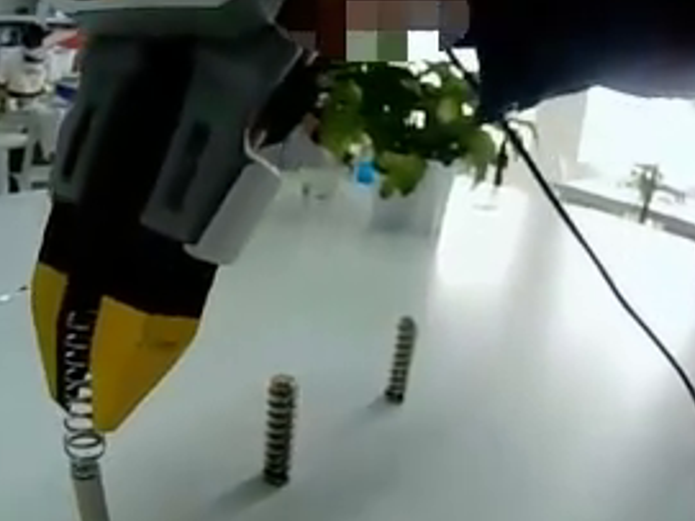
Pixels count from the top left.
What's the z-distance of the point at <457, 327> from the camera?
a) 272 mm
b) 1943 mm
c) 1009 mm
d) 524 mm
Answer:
d
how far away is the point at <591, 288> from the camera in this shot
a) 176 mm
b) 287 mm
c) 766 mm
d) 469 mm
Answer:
c
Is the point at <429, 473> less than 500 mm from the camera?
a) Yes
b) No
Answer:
a
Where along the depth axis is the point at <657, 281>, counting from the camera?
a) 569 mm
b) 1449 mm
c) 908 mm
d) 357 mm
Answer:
c
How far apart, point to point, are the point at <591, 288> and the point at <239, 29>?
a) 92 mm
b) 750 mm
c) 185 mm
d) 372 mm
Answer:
b
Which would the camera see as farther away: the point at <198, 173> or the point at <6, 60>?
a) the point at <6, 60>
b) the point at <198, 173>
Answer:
a
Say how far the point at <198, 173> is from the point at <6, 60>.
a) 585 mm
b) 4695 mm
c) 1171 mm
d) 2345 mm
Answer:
b
